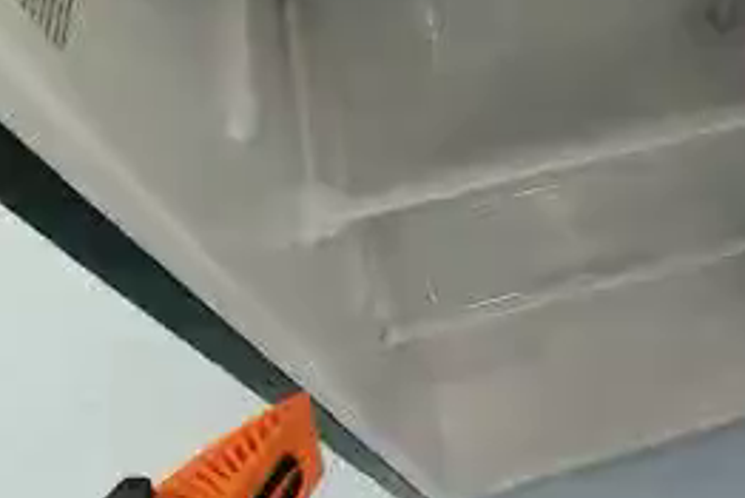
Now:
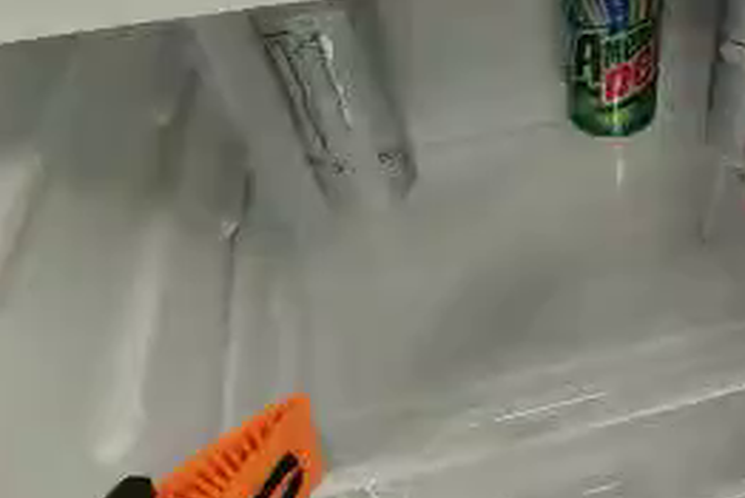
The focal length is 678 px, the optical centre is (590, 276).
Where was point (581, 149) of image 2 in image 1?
out of view
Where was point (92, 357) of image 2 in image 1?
[208, 48]
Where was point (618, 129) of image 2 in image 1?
out of view
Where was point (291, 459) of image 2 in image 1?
on the gripper
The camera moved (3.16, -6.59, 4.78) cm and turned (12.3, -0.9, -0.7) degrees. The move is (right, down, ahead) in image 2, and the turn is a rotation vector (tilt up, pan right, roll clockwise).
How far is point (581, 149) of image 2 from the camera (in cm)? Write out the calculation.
Match in image 1: out of view, so can't triangulate
Depth ≈ 53.8 cm
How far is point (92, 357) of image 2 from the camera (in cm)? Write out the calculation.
Match in image 1: (208, 48)
Lens distortion: small
Without the rotation = (208, 48) rotated by (-12.3, 0.9, 0.7) degrees = (241, 198)
Shift in y = 198 - 357 = -159 px
Pixels from centre = 198 - 276 = -78 px
Depth = (focal length · move down - pixels from centre · move ahead) / shift = (678 · (-6.59) - (-78) · 4.78) / (-159) = (-4468.02 - (-372.84)) / (-159) = -4095.18 / (-159) = 25.8 cm
